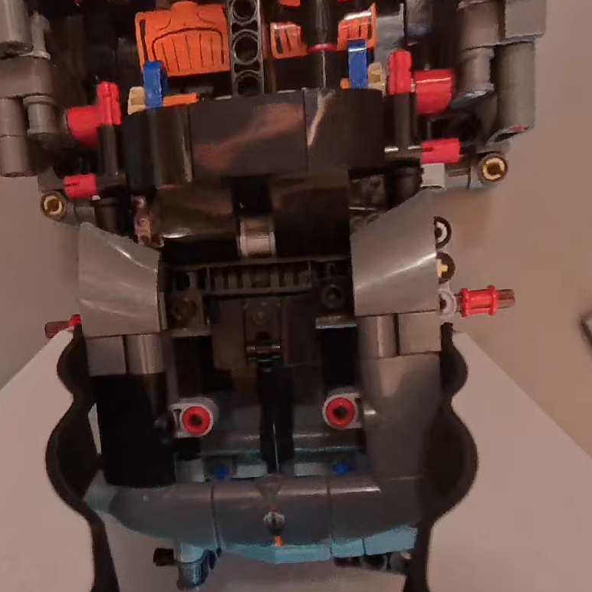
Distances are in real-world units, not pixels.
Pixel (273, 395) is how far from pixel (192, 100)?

6.8 centimetres

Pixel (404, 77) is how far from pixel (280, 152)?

3.1 centimetres

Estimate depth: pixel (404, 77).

13.8 centimetres

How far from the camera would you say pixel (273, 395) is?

13.3 centimetres

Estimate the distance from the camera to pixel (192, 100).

14.4 centimetres

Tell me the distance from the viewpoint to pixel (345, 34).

14.4 centimetres

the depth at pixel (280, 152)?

13.0 centimetres

